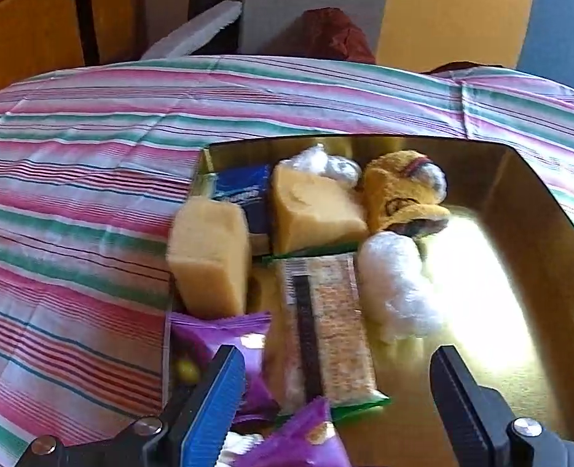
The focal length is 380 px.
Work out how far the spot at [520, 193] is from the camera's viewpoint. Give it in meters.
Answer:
0.285
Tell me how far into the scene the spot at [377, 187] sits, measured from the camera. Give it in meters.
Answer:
0.257
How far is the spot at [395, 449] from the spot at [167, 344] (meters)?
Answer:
0.134
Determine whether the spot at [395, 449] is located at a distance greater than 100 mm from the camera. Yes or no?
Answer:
yes
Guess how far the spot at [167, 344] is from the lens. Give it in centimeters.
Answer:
17.0
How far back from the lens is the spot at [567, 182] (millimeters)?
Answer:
359
